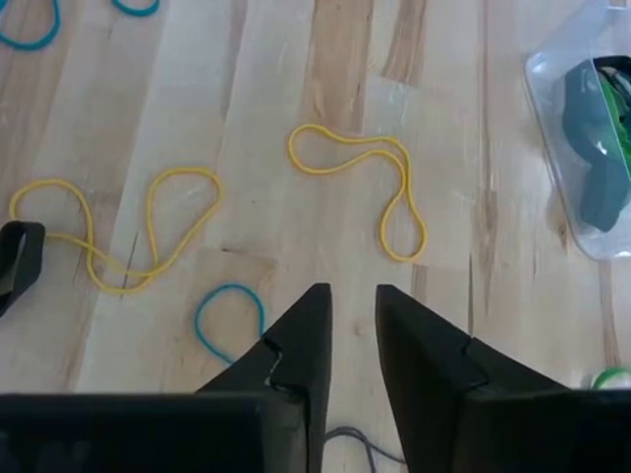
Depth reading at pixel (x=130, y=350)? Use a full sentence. Pixel (x=130, y=350) is at a depth of 21.6cm.
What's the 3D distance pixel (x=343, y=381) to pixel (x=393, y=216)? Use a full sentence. Pixel (x=393, y=216) lies at a distance from pixel (x=343, y=381) of about 10.8cm.
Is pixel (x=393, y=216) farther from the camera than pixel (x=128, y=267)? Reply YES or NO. YES.
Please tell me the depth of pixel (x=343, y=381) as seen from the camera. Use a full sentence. In camera coordinates, pixel (x=343, y=381) has a depth of 24.6cm.
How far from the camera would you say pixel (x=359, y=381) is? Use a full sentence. Along the camera's viewing axis, pixel (x=359, y=381) is 24.9cm out.
